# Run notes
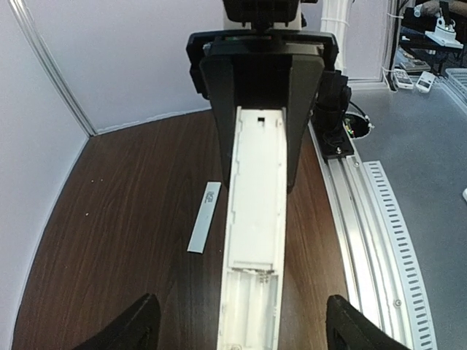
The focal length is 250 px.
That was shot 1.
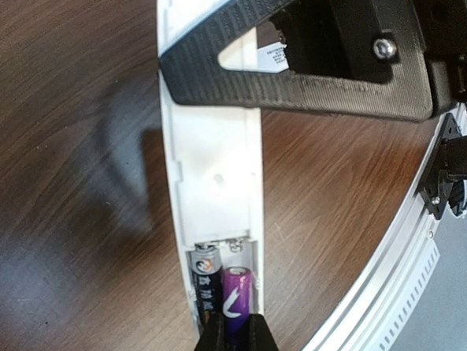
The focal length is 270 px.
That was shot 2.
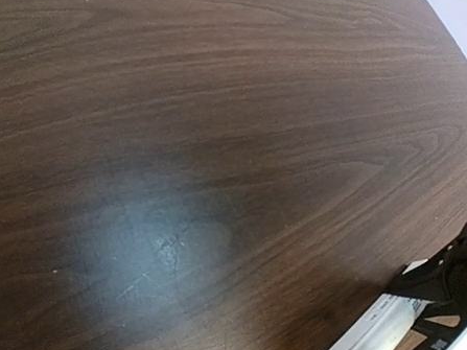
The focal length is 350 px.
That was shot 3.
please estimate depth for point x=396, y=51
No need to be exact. 44 cm
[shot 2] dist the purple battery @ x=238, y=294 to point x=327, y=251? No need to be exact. 17 cm
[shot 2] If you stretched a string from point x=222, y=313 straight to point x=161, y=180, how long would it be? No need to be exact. 12 cm
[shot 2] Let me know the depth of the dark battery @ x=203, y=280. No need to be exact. 8 cm
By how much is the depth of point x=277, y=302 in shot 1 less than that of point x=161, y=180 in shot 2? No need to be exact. 9 cm
